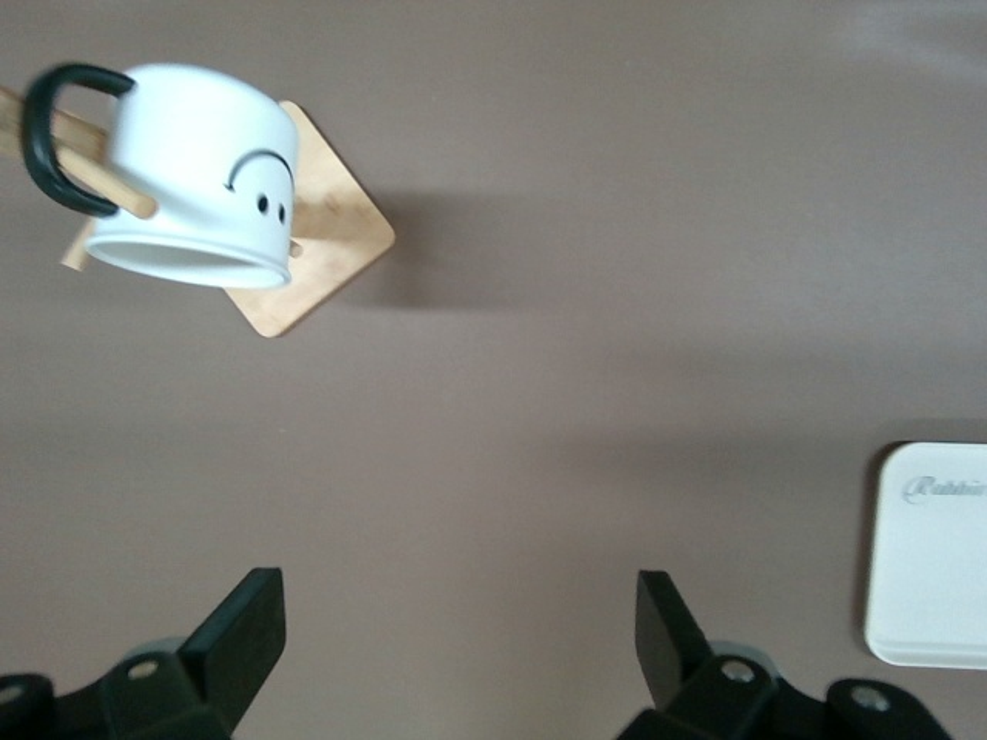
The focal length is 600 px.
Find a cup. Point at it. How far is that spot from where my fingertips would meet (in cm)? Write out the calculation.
Where the fingertips would meet: at (461, 602), depth ≈ 16.4 cm
Cup: at (196, 139), depth ≈ 27.5 cm
Forward = object depth - fingertip depth = 27.5 - 16.4 = 11.1 cm
Right of the fingertips ≈ -13.0 cm
Down from the fingertips ≈ -17.2 cm
Straight-line distance = sqrt(forward^2 + right^2 + down^2) = sqrt(11.1^2 + (-13.0)^2 + (-17.2)^2) = 24.2 cm
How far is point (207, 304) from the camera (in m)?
0.57
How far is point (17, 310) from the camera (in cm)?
58.2
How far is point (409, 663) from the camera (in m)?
0.61
